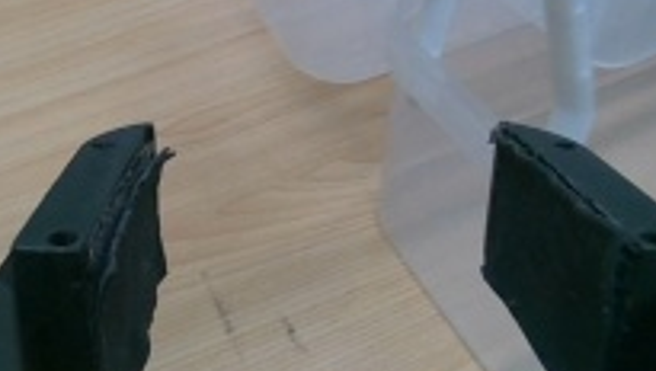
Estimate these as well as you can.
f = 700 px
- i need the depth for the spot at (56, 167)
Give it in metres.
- approx. 0.310 metres
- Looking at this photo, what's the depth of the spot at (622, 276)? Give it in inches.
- approx. 3.0 inches
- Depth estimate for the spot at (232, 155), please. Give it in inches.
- approx. 12.6 inches
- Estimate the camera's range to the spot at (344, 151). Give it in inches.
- approx. 12.8 inches
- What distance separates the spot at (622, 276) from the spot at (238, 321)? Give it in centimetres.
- approx. 20.8 centimetres
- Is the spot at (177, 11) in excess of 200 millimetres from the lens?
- yes
